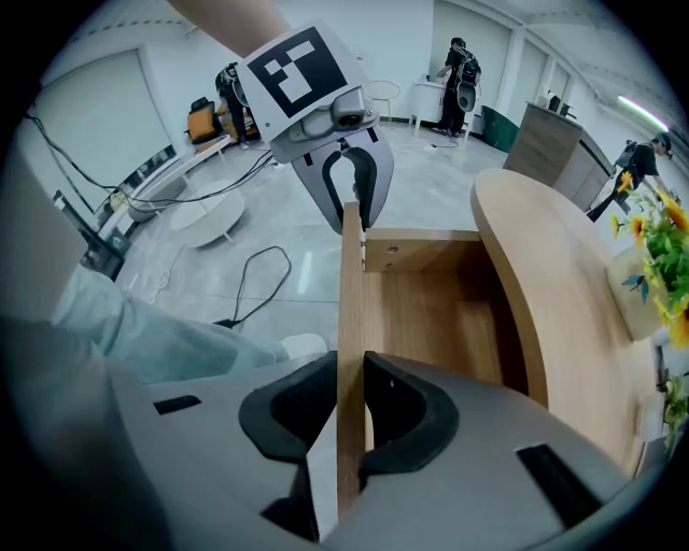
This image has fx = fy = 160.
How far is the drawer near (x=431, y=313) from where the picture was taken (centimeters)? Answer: Roughly 17 cm.
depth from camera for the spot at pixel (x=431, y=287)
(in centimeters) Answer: Roughly 18 cm.
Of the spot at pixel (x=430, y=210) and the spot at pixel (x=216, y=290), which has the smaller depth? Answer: The spot at pixel (x=216, y=290).
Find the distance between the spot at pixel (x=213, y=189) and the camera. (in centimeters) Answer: Roughly 72 cm.
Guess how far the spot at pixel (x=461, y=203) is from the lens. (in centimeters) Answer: Roughly 87 cm.
